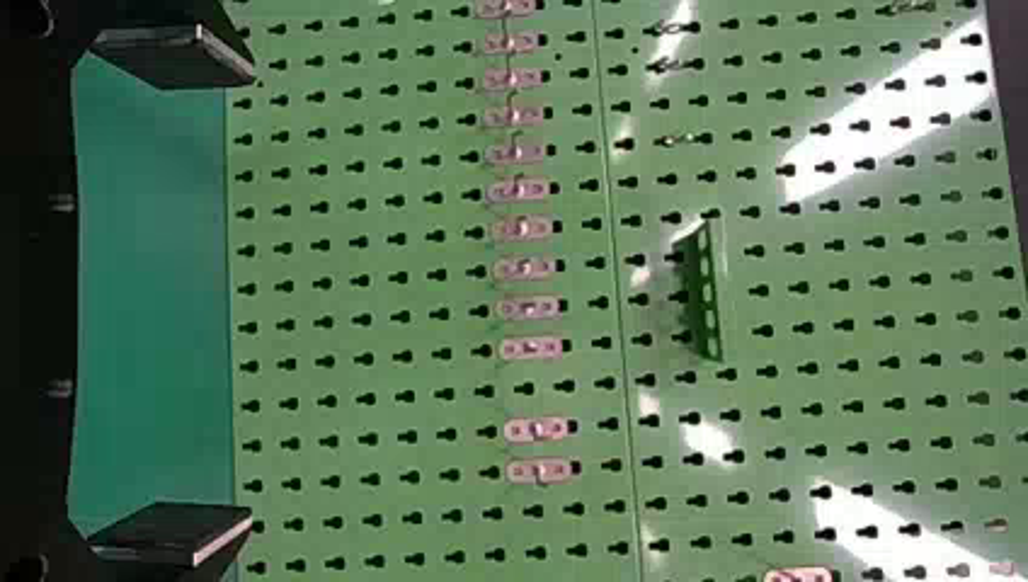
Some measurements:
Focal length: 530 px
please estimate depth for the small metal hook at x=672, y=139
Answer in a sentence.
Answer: The small metal hook at x=672, y=139 sits 67.4 centimeters from the camera.
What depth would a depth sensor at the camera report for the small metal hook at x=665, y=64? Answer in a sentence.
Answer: The small metal hook at x=665, y=64 appears at a camera distance of 67.5 centimeters.
